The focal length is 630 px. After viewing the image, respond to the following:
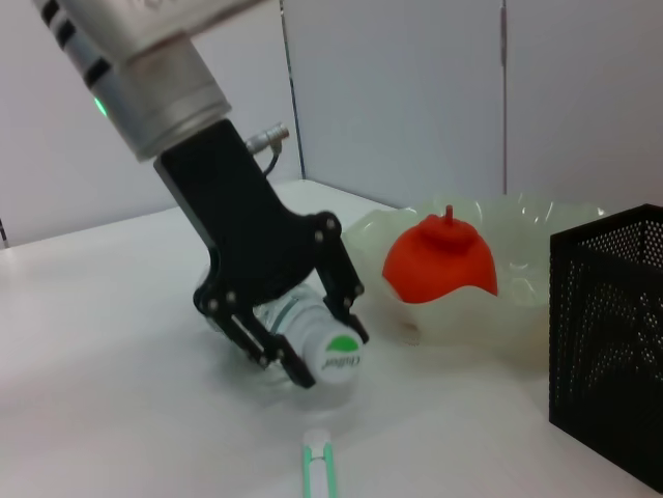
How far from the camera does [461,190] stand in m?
0.63

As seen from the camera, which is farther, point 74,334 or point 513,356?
point 74,334

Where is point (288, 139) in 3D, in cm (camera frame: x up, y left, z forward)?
(15.7, 7.1, 88.9)

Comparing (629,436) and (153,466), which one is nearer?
(629,436)

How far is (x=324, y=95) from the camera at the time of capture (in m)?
0.80

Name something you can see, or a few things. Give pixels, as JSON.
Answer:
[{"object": "plate", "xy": [517, 302]}]

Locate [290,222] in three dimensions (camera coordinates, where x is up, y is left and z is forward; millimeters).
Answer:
(15, 25, 325)

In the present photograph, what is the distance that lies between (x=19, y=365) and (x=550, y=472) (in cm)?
37.5

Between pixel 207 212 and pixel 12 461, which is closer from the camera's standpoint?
pixel 207 212

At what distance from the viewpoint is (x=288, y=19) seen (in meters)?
0.83

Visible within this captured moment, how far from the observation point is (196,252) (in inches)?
26.18

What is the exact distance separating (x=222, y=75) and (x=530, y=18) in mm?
441

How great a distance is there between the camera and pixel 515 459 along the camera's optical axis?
32.1cm

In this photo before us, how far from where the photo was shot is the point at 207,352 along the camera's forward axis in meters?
0.46

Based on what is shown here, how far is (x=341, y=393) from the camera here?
391 mm

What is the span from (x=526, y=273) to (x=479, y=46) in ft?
0.68

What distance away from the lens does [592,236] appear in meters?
0.32

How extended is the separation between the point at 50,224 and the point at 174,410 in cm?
47.6
